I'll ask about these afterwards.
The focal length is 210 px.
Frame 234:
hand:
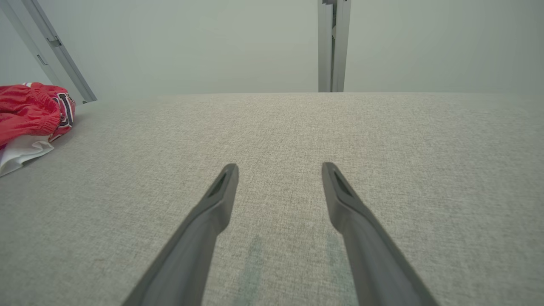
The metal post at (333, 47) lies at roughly 22 in from the camera.
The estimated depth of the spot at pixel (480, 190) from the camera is 6 in.
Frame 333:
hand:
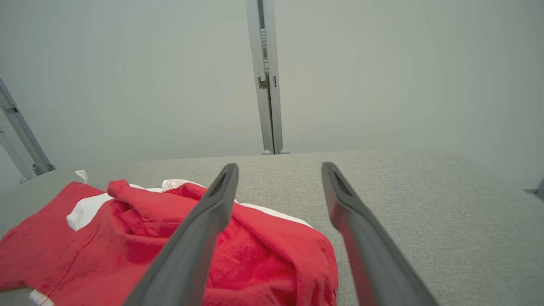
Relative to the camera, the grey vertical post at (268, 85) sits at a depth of 27 in.
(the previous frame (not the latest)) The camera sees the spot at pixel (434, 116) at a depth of 9 in.
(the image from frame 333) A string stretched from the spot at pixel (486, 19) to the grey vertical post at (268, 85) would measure 26 in.
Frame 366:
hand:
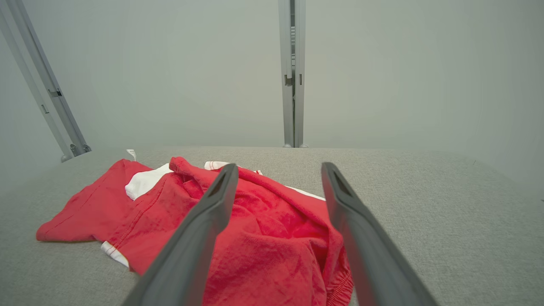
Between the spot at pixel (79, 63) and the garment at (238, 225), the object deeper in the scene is the spot at pixel (79, 63).
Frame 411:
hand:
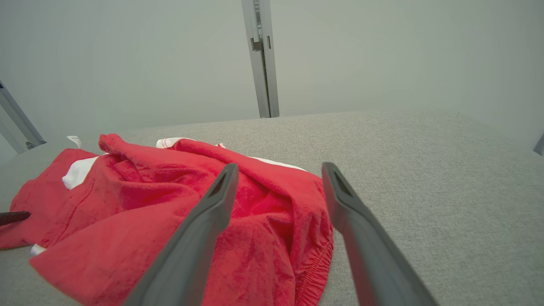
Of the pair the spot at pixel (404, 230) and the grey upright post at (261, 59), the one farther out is the grey upright post at (261, 59).
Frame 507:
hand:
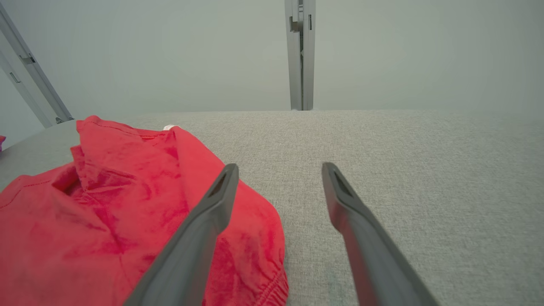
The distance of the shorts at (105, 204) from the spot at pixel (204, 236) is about 6 in.
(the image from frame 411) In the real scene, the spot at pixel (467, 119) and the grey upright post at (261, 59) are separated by 22 in, point to point.
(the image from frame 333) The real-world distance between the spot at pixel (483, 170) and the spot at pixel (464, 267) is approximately 10 in.
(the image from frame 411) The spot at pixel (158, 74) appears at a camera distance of 28 in.
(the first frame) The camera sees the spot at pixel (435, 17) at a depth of 18 in.
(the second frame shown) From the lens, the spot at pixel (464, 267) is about 8 in away.
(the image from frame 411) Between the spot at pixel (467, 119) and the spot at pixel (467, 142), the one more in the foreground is the spot at pixel (467, 142).
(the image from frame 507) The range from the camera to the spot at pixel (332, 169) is 4 in.
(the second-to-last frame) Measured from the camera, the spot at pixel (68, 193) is 9 in away.
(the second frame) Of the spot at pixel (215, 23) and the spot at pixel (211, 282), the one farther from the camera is the spot at pixel (215, 23).
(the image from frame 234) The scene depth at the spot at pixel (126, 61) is 30 in.
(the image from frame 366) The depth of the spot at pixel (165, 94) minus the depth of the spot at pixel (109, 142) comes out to -6 in.
